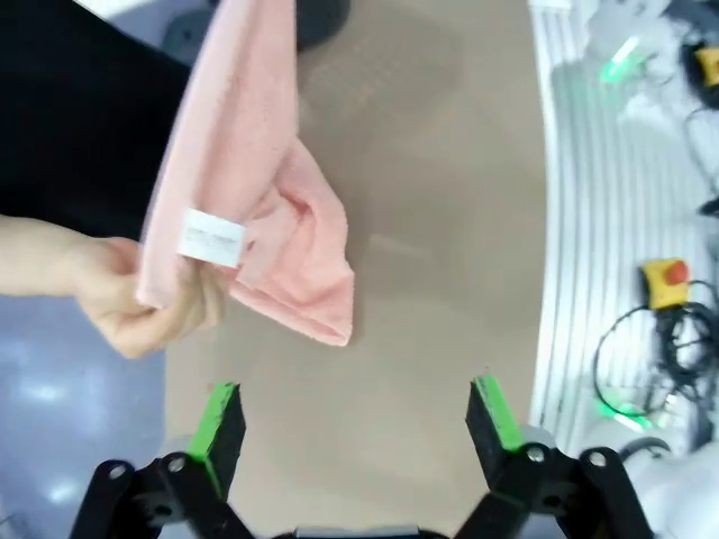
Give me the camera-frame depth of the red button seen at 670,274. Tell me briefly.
It's 537 millimetres away.
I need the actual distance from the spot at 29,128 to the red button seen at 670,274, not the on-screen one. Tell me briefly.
Approximately 959 millimetres.
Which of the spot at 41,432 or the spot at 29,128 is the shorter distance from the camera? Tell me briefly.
The spot at 29,128 is closer to the camera.
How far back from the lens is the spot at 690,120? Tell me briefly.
About 599 millimetres from the camera.
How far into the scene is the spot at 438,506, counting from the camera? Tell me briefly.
Approximately 543 millimetres.
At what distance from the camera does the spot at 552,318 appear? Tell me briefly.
655 millimetres or so.
